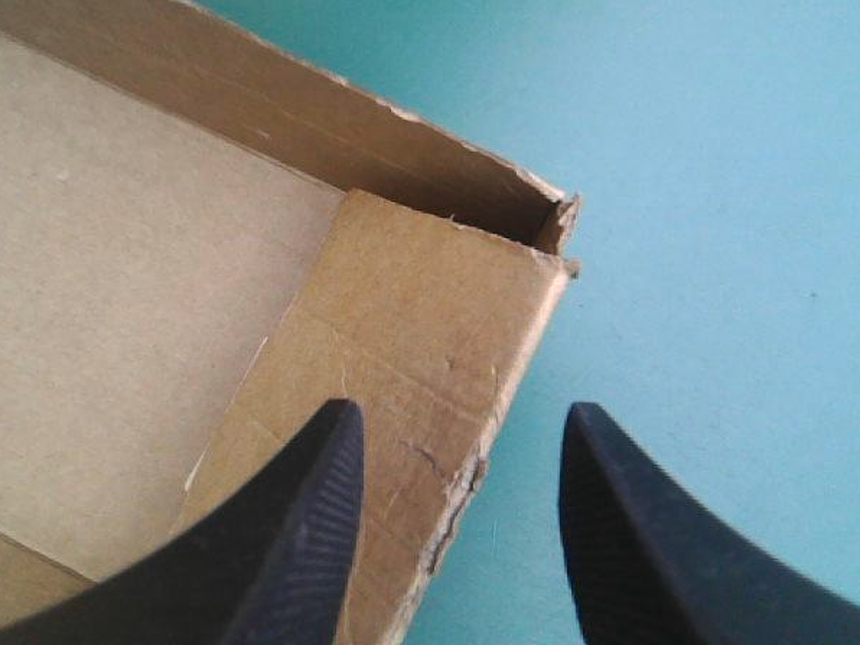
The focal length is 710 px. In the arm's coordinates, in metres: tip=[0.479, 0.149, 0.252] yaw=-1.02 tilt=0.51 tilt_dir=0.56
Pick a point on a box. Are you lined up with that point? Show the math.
Box: pixel (238, 241)
Going straight down, the gripper lands at: (458, 433)
Gap right in the image ≈ -0.088 m
Gap up in the image ≈ 0.063 m
Image right, in the arm's axes = (cos(yaw), sin(yaw)) = (cos(-1.02), sin(-1.02)) = (0.523, -0.852)
Image up, in the arm's axes = (-sin(yaw), cos(yaw)) = (0.852, 0.523)
Move = gap right * image right + gap up * image up = -0.088 * (0.523, -0.852) + 0.063 * (0.852, 0.523) = (0.008, 0.108) m
New position = tip + move = (0.479, 0.149) + (0.008, 0.108) = (0.487, 0.257) m
Distance to move = sqrt(0.008^2 + 0.108^2) = 0.108 m
Lined up (within 0.02 m)? 0.108 >= 0.02, so no
